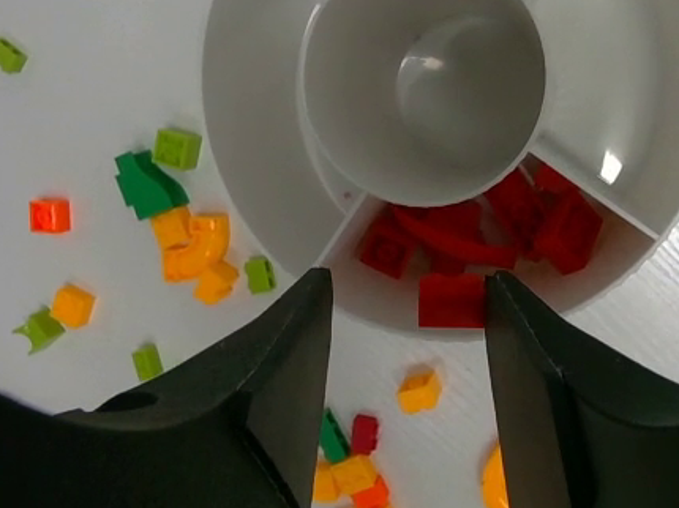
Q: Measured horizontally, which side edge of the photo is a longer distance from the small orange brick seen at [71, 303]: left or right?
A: right
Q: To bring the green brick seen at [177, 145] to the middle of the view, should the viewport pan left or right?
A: left
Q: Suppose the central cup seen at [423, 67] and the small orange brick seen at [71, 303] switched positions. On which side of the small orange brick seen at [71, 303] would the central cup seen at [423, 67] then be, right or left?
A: left
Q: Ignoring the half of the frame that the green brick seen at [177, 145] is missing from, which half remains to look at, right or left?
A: left
